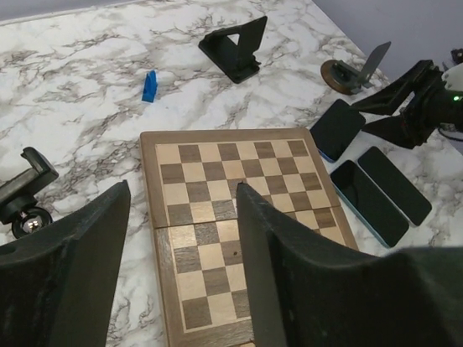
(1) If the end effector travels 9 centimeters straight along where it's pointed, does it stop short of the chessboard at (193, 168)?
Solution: Yes
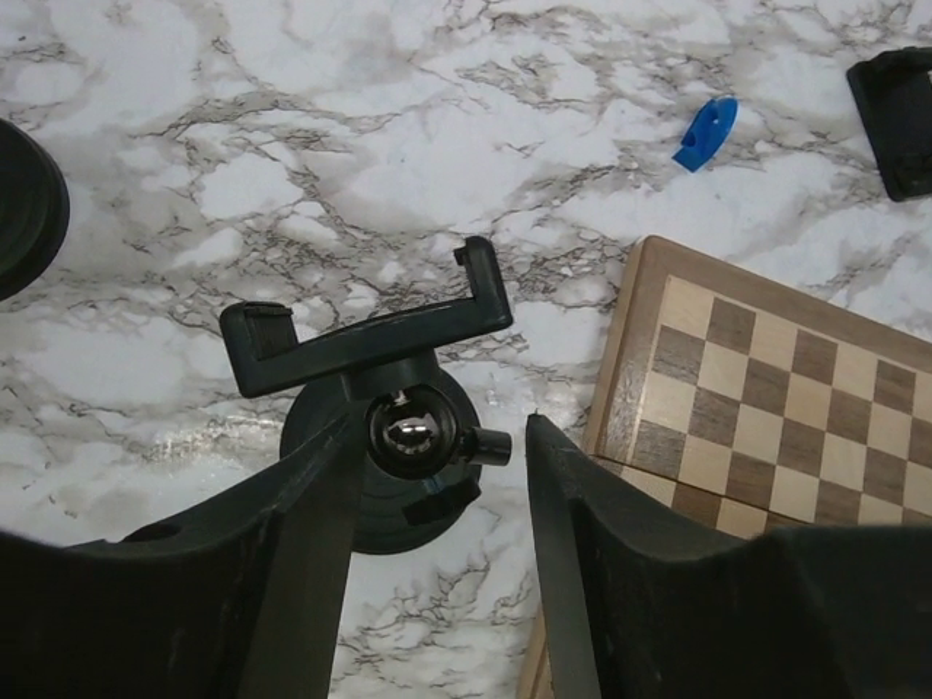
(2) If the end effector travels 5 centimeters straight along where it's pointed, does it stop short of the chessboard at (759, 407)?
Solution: Yes
